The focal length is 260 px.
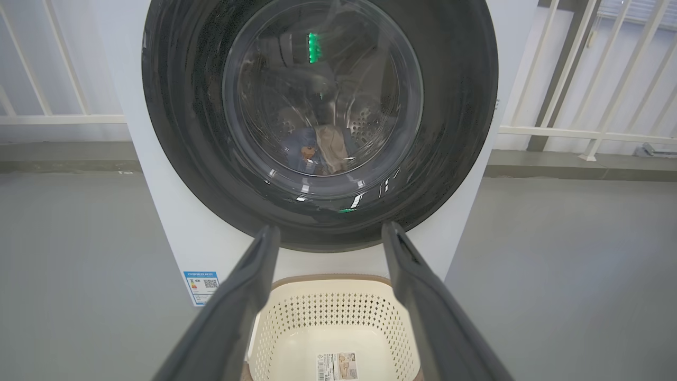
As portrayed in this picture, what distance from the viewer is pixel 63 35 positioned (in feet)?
2.621

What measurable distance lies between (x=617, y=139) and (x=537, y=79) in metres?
0.546

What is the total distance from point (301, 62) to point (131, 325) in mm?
613

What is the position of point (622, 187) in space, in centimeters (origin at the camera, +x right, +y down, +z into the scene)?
(134.5, 0.3, 113.8)

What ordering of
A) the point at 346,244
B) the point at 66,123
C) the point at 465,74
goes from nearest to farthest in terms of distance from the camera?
the point at 465,74, the point at 346,244, the point at 66,123

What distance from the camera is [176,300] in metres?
0.573

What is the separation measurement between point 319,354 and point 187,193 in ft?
1.248

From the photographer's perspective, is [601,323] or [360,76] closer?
[360,76]

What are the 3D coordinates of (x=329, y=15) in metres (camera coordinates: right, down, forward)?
(-0.009, -0.213, 0.314)

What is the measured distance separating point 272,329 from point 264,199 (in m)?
0.256

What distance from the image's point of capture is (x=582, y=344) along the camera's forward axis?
50.8cm

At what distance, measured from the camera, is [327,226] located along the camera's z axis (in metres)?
0.422

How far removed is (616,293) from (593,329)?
18.6 cm

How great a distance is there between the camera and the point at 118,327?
507 millimetres

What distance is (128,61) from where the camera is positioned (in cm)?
31.0

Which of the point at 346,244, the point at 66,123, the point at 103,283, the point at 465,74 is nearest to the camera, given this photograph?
the point at 465,74

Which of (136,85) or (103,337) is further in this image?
(103,337)

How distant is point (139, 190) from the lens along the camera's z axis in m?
0.921

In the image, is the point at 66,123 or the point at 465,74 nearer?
the point at 465,74

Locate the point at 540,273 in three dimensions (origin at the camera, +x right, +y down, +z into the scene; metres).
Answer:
(0.558, 0.237, 0.685)

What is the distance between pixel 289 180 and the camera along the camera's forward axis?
43.6 cm

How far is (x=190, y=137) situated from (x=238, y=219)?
0.463 feet

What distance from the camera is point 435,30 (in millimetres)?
301
